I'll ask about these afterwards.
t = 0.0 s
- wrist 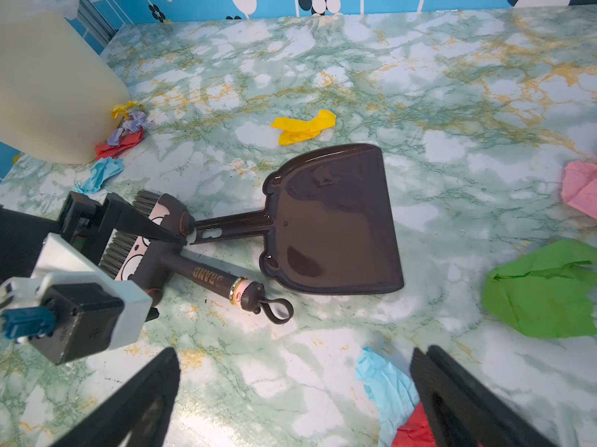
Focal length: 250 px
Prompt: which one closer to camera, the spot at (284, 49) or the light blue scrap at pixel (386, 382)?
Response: the light blue scrap at pixel (386, 382)

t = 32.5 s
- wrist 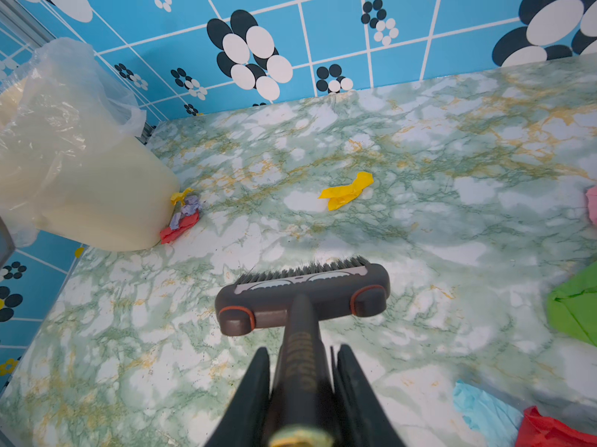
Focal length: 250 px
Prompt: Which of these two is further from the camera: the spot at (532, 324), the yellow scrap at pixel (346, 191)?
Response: the yellow scrap at pixel (346, 191)

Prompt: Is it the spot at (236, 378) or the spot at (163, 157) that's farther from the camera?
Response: the spot at (163, 157)

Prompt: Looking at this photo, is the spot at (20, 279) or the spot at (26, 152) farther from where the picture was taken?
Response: the spot at (20, 279)

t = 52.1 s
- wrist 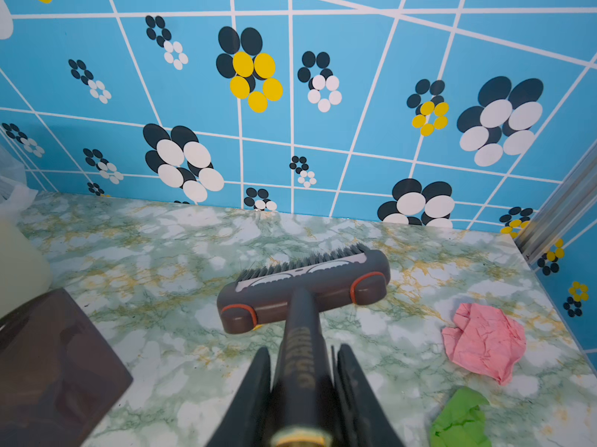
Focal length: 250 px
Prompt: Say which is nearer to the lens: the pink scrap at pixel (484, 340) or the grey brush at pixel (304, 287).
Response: the grey brush

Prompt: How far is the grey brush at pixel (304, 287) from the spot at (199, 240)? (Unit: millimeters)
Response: roughly 403mm

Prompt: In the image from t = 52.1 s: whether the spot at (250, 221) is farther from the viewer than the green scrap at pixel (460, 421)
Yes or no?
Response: yes

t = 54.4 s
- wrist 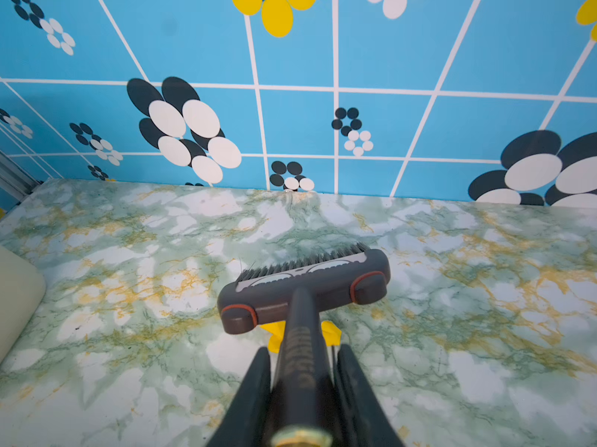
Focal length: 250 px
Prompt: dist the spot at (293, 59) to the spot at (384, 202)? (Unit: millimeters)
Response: roughly 227mm

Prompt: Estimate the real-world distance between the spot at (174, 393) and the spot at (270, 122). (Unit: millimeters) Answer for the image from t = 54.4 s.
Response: roughly 324mm

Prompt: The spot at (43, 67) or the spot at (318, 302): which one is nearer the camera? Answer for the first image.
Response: the spot at (318, 302)

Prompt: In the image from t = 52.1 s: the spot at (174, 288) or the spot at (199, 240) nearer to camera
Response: the spot at (174, 288)

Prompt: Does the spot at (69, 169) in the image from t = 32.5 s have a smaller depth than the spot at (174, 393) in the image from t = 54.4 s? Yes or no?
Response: no

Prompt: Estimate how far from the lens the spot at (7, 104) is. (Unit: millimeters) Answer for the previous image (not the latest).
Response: roughly 480mm

